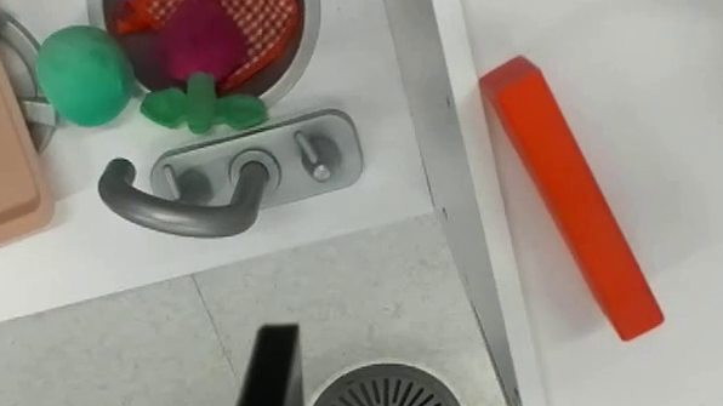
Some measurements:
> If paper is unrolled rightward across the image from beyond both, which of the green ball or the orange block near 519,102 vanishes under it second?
the orange block
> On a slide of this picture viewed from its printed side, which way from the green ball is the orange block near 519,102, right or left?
right
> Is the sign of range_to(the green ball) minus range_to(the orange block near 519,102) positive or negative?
positive
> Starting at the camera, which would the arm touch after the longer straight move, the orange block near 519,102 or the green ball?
the green ball
